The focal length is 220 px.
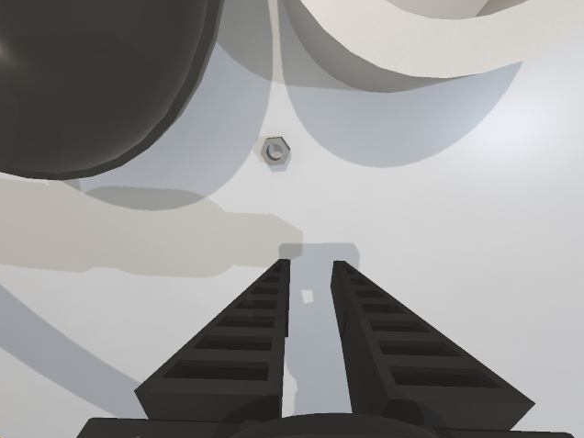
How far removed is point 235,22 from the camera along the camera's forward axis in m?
0.10

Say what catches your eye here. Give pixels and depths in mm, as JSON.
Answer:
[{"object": "nut", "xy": [267, 154], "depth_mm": 113}]

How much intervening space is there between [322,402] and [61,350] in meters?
0.25

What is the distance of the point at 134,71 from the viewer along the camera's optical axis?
0.10 meters

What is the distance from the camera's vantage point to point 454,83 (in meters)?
0.10

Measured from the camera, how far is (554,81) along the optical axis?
3.74 inches

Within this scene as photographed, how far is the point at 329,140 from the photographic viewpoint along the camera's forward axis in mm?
112

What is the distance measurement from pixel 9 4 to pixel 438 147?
0.660 ft

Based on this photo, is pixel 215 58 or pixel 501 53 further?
pixel 215 58

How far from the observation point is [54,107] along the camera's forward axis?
4.05 inches

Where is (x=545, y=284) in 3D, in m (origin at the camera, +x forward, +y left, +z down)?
(0.138, -0.157, 0.040)

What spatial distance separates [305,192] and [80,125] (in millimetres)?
110

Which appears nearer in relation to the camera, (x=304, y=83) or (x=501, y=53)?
(x=501, y=53)

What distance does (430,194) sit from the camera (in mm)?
120

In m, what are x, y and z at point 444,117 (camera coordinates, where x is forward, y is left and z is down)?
(0.104, -0.071, -0.047)

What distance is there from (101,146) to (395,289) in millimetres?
178

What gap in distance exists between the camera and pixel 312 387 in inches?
8.05

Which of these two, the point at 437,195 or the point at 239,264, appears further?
the point at 239,264
